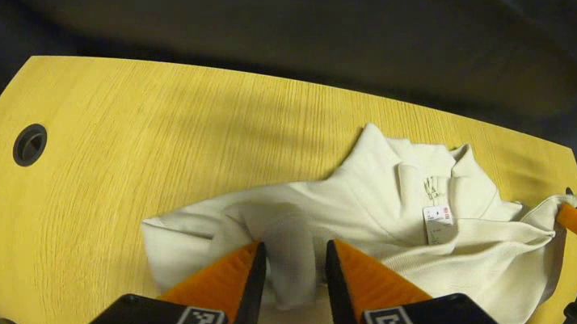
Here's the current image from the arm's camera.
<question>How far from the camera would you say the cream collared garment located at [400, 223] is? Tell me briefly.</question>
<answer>6.8 inches.</answer>
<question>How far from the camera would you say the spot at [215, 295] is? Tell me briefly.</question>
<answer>3.4 inches.</answer>
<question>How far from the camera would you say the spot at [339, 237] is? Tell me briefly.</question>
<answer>6.4 inches.</answer>
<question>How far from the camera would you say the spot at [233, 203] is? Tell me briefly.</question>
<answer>6.2 inches.</answer>
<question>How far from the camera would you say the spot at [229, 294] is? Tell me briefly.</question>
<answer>3.4 inches.</answer>
